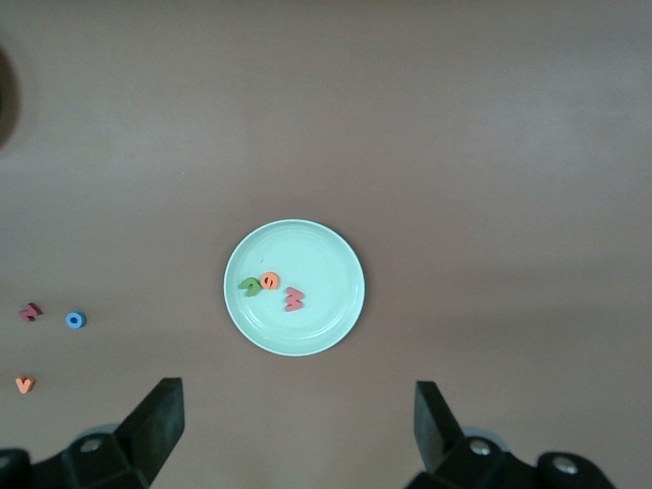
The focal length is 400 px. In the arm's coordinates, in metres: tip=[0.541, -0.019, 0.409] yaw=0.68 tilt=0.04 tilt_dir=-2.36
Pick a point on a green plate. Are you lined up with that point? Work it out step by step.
Green plate: at (326, 256)
Going straight down, the gripper lands at: (328, 253)
Gap right in the image: about -0.004 m
Gap up in the image: about -0.003 m
Image right, in the arm's axes = (cos(yaw), sin(yaw)) = (cos(0.68), sin(0.68)) = (0.778, 0.629)
Image up, in the arm's axes = (-sin(yaw), cos(yaw)) = (-0.629, 0.778)
Move = gap right * image right + gap up * image up = -0.004 * (0.778, 0.629) + (-0.003) * (-0.629, 0.778) = (-0.001, -0.005) m
New position = tip + move = (0.541, -0.019) + (-0.001, -0.005) = (0.540, -0.024) m
Distance to move = sqrt((-0.001)^2 + (-0.005)^2) = 0.005 m
Lined up (within 0.02 m)? 0.005 < 0.02, so yes
